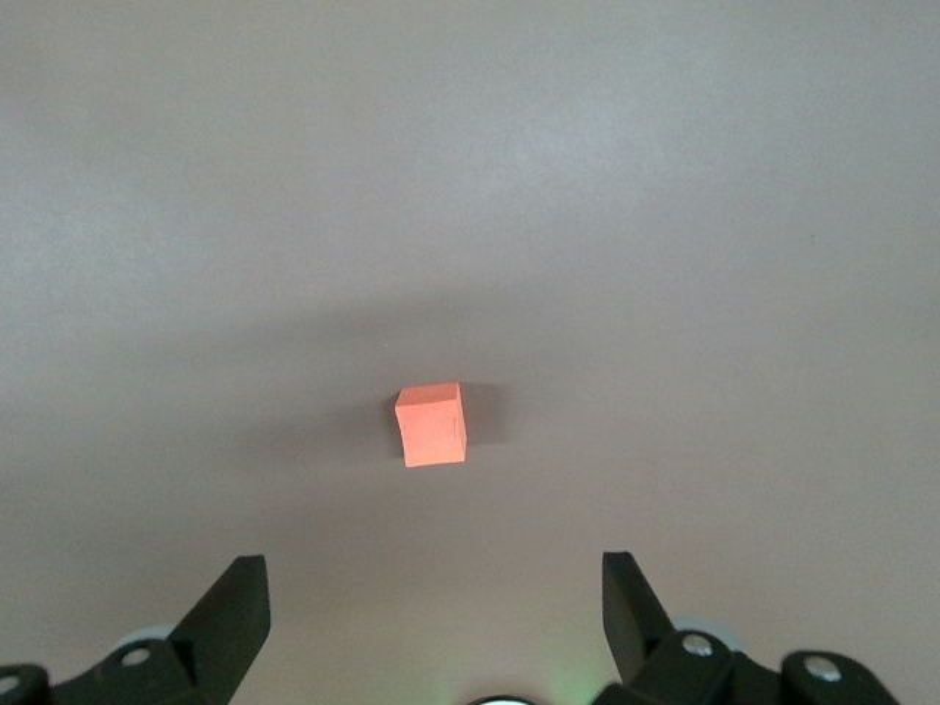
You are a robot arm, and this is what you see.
<question>How far must the end effector move forward until its tips are level with the orange block?
A. 38 cm B. 11 cm C. 21 cm</question>
<answer>A</answer>
<question>The orange block on the left side of the tool?
A. No B. Yes</question>
<answer>B</answer>
